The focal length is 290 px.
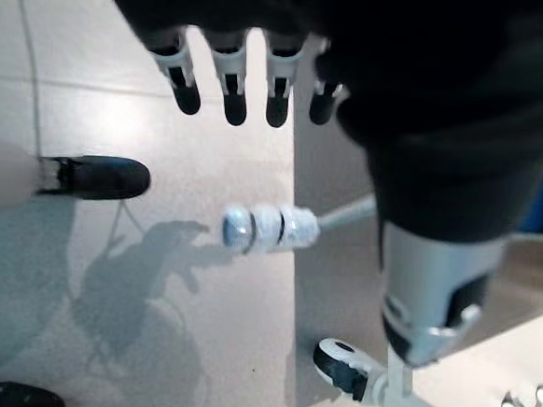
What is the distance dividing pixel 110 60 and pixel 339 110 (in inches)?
20.27

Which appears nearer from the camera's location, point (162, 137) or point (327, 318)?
point (162, 137)

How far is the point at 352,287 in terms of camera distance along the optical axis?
69.0 centimetres

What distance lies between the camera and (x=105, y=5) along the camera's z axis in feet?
1.61

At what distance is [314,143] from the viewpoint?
2.119 ft

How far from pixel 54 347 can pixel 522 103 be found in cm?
58.9

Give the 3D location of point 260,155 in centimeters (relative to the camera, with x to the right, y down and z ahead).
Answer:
(-2.3, -9.7, 59.2)

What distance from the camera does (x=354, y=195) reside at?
0.69 metres

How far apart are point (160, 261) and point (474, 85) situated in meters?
0.51

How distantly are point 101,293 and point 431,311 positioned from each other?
484 millimetres

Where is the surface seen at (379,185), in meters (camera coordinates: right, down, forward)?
(0.045, -0.007, 0.122)

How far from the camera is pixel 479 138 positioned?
8.6 centimetres

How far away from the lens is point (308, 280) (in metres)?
0.64

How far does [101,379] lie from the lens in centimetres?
45.8

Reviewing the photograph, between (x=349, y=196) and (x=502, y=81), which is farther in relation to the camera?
(x=349, y=196)

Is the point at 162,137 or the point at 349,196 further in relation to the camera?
the point at 349,196

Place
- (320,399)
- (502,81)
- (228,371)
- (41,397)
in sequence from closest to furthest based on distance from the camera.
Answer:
(502,81) → (41,397) → (228,371) → (320,399)

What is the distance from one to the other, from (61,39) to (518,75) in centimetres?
59.3

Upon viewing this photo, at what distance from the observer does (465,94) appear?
0.08 m

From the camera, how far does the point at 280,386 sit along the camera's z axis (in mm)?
600

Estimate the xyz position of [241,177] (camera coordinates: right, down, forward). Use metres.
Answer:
(-0.061, -0.050, 0.573)

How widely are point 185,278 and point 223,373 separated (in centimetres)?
20.5

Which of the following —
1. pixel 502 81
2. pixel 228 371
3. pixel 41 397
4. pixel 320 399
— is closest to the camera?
pixel 502 81
